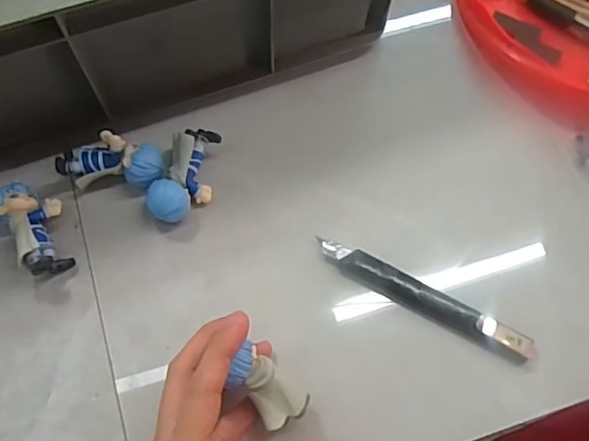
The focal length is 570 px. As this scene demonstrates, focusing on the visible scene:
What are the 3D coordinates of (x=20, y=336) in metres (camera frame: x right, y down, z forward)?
(-0.161, 0.068, 0.336)

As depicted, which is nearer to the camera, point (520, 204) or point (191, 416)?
point (191, 416)

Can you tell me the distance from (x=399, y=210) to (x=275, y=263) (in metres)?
0.088

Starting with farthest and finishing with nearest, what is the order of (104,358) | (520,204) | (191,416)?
(520,204)
(104,358)
(191,416)

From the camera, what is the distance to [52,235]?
1.164 ft

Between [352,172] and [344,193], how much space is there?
0.055 feet

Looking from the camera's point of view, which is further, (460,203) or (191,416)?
(460,203)

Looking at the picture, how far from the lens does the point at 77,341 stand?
1.102 feet

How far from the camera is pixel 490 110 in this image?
40.7cm

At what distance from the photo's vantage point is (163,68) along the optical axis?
14.99 inches

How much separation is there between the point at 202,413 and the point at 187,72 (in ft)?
0.755

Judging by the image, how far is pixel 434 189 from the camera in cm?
38.2

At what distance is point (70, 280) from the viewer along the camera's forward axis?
1.148 ft

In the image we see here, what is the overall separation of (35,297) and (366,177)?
22.1 cm

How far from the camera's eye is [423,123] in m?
0.403

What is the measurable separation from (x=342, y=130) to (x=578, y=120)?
0.163 meters

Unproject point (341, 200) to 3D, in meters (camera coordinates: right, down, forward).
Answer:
(0.031, -0.013, 0.376)

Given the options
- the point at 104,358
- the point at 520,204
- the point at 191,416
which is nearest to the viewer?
the point at 191,416

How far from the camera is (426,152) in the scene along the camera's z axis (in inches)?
15.53

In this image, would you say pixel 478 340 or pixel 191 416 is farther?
pixel 478 340

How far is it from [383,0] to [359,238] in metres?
0.165

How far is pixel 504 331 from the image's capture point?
0.338m

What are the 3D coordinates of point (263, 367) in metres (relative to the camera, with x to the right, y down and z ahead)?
(-0.016, 0.077, 0.298)
